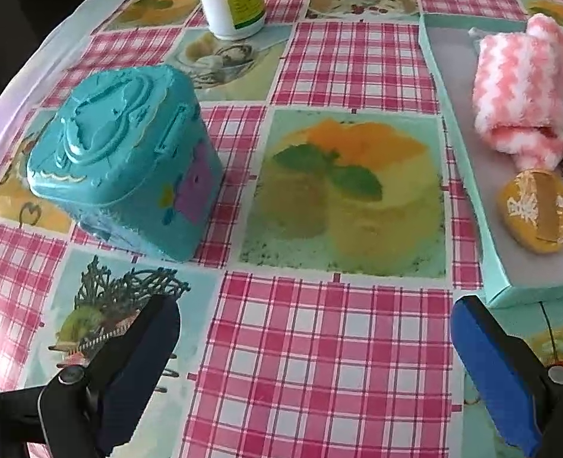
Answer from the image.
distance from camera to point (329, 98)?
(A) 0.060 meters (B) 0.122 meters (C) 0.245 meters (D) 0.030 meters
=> (C) 0.245 meters
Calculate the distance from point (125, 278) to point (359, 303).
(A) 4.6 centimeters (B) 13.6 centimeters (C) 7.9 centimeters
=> (B) 13.6 centimeters
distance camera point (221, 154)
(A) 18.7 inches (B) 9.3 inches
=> (B) 9.3 inches
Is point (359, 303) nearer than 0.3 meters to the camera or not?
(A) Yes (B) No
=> (A) Yes
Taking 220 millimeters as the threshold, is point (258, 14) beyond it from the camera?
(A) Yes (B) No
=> (A) Yes
